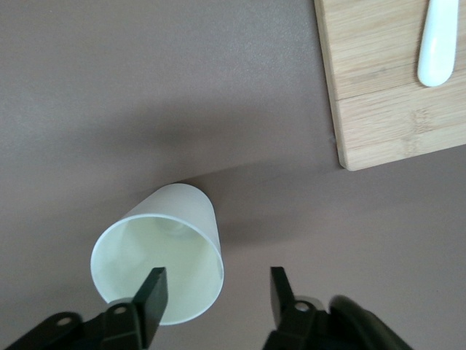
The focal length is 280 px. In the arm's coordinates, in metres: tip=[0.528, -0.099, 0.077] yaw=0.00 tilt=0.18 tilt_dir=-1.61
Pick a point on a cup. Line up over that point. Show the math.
Cup: pixel (170, 231)
Where the gripper would land: (216, 268)
Gap right in the picture ≈ -0.043 m
Gap up in the picture ≈ -0.010 m, after correcting for the viewing angle (in raw pixels, the point is above the landing spot)
Picture right, in the arm's axes = (cos(yaw), sin(yaw)) = (cos(0.00), sin(0.00)) = (1.000, 0.000)
Picture up, in the arm's axes = (-sin(yaw), cos(yaw)) = (0.000, 1.000)
Move = gap right × picture right + gap up × picture up = -0.043 × (1.000, 0.000) + (-0.010) × (0.000, 1.000) = (-0.043, -0.010) m
Target = tip + move = (0.528, -0.099) + (-0.043, -0.010) = (0.485, -0.109) m
Length of the move = √((-0.043)² + (-0.010)²) = 0.044 m
Lined up already (within 0.02 m)? 0.044 ≥ 0.02, so no
